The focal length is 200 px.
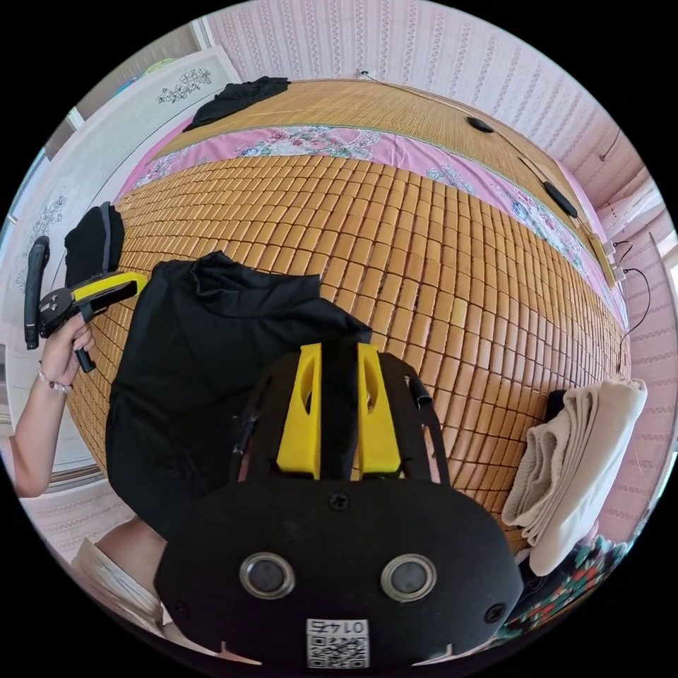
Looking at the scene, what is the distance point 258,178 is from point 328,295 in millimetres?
352

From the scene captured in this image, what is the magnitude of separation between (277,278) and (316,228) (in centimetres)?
11.0

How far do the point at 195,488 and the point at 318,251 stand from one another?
423 millimetres

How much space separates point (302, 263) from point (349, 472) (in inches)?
11.91

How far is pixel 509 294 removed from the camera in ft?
0.865

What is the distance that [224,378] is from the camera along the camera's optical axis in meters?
0.260

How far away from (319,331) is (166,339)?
0.913 ft

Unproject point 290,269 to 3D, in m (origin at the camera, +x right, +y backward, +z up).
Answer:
(-0.072, -0.282, 0.114)

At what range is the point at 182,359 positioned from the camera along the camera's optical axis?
265 millimetres

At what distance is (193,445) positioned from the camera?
23.5 centimetres

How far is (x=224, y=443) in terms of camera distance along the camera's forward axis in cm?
23.8

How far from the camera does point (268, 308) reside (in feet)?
0.865

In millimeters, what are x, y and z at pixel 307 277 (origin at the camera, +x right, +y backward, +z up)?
(-42, -262, 93)

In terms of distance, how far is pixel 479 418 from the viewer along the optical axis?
0.239 m

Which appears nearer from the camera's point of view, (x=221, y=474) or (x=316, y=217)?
(x=221, y=474)

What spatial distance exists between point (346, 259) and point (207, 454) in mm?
362

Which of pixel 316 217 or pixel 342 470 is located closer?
pixel 342 470

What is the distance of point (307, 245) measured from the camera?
0.936 ft

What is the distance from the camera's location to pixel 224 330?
0.890ft

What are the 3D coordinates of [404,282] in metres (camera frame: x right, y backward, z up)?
(0.097, -0.271, 0.092)

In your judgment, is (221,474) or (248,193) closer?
(221,474)
